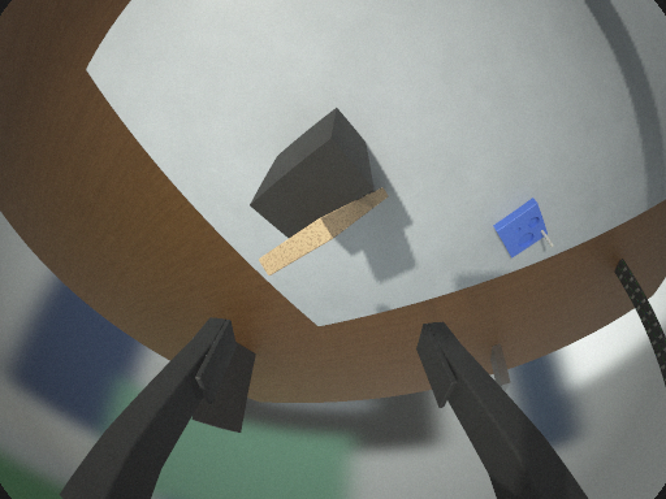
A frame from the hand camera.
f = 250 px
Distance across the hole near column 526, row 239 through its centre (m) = 0.027
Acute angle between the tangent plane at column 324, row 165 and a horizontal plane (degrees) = 0
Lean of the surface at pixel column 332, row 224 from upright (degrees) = 1
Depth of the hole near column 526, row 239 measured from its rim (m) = 0.006
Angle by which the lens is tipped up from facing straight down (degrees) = 44
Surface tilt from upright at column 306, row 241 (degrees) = 60
